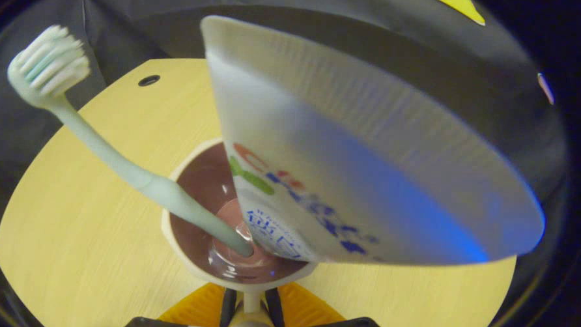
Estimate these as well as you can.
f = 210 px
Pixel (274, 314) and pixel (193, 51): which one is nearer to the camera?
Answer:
Pixel (274, 314)
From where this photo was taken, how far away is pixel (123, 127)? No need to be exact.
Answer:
231 mm
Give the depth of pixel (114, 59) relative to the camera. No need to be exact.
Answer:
354 mm
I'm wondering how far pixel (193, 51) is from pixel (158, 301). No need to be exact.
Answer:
504 mm
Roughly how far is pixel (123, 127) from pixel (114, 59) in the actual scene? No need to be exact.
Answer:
392 mm
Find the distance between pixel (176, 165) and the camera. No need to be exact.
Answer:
208 mm
